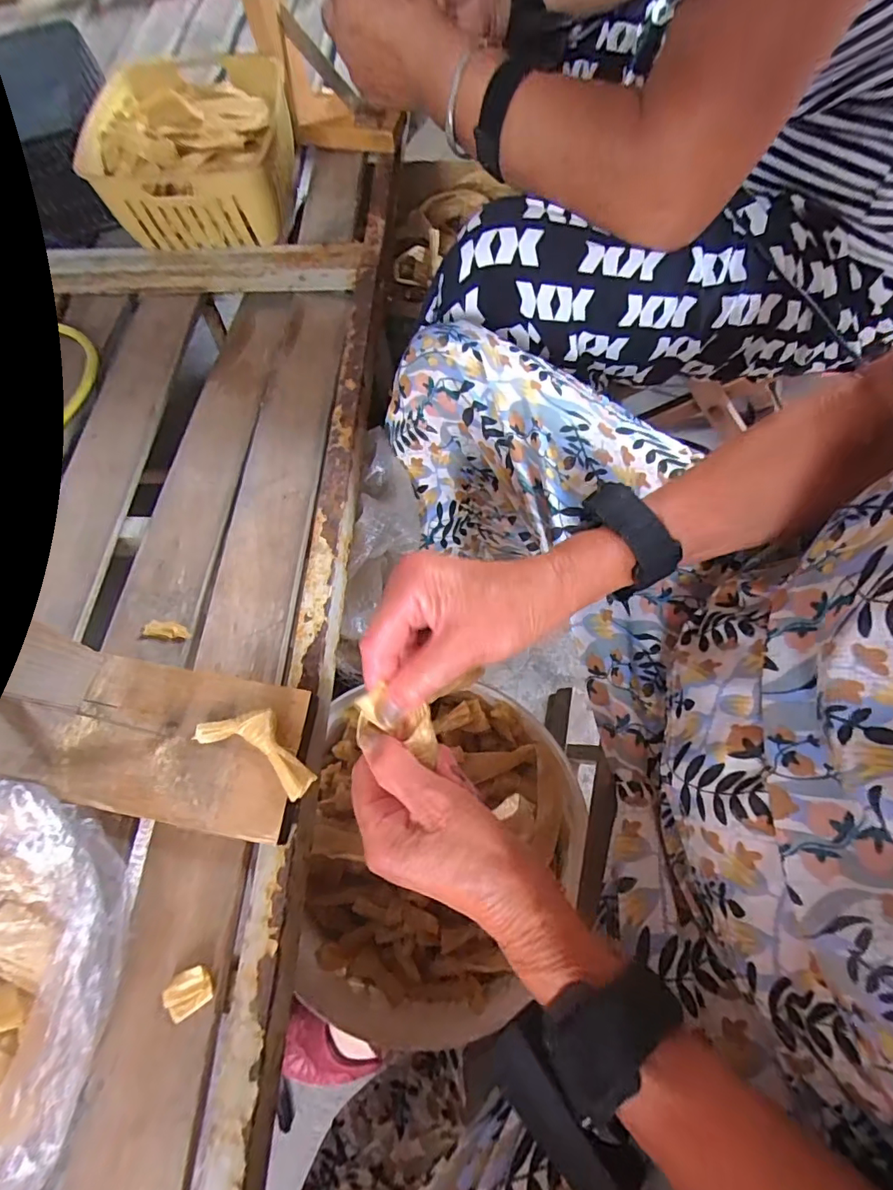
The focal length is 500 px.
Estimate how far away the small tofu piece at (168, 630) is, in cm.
34.4
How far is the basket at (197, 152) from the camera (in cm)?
50.3
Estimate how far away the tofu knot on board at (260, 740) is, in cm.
28.5
